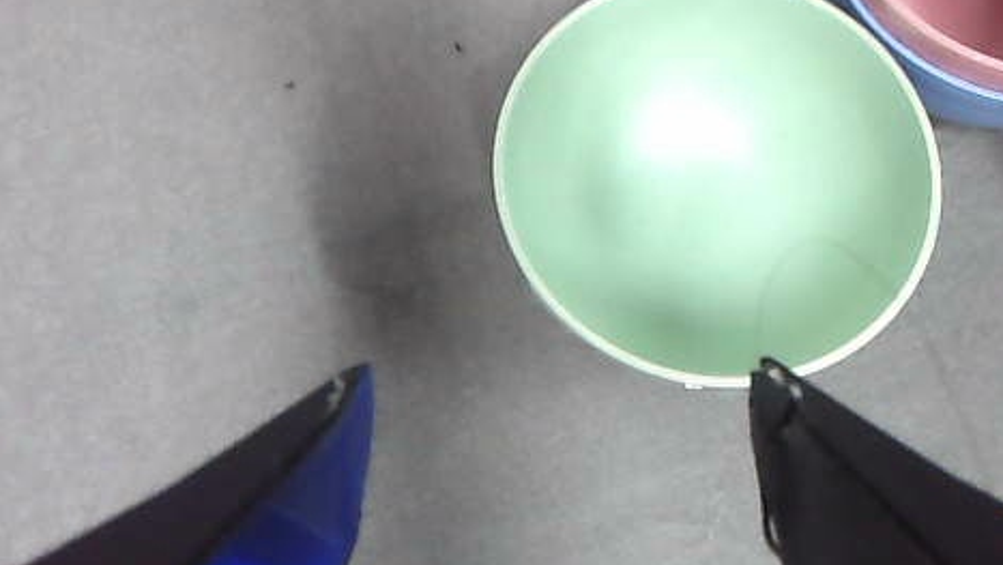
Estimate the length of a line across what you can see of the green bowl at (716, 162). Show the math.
Actual size: about 14.8 cm
Edges: (495, 178), (939, 178)
Size in the image = 939 - 495 = 444 px
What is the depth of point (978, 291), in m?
0.39
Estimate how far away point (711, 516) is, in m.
0.36
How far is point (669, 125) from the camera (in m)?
0.40
